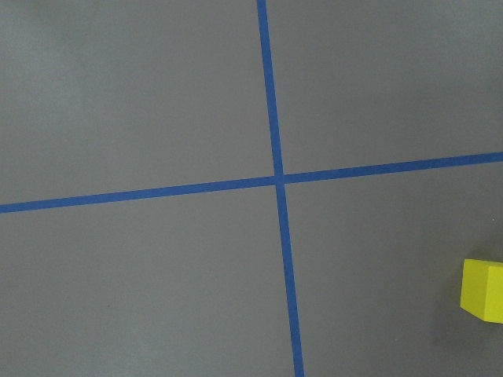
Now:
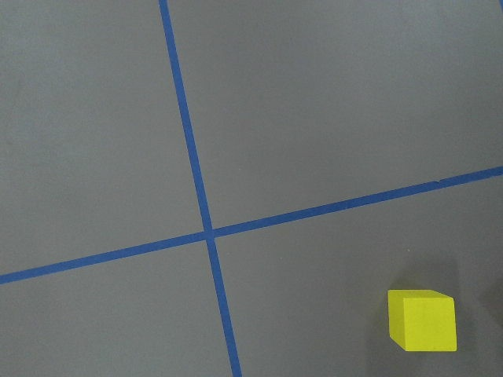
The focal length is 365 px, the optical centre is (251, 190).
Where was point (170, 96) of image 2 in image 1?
[253, 31]
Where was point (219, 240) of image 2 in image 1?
[289, 187]
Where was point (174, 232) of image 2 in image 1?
[243, 174]
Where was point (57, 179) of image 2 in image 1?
[130, 108]
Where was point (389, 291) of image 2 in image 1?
[465, 260]
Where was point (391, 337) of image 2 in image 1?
[461, 307]
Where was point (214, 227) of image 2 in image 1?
[285, 172]
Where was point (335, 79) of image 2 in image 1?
[433, 27]
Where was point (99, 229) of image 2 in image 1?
[167, 163]
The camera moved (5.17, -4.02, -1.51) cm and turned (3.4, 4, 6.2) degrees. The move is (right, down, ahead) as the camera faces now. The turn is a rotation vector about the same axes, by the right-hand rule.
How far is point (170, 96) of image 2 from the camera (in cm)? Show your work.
Match in image 1: (253, 31)
Lens distortion: small
With the camera's turn undone = (253, 31) rotated by (-3.4, -4, -6.2) degrees = (212, 58)
Disparity in x = 212 - 170 = 42 px
Pixels from centre = 212 - 251 = -39 px
Depth = (focal length × move right - pixels from centre × move ahead) / disparity = (365 × 5.17 - (-39) × (-1.51)) / 42 = (1887.05 - 58.89) / 42 = 1828.16 / 42 = 43.5 cm
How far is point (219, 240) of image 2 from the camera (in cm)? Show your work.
Match in image 1: (289, 187)
Lens distortion: small
With the camera's turn undone = (289, 187) rotated by (-3.4, -4, -6.2) degrees = (264, 206)
Disparity in x = 264 - 219 = 45 px
Pixels from centre = 264 - 251 = 13 px
Depth = (focal length × move right - pixels from centre × move ahead) / disparity = (365 × 5.17 - 13 × (-1.51)) / 45 = (1887.05 - (-19.63)) / 45 = 1906.68 / 45 = 42.4 cm
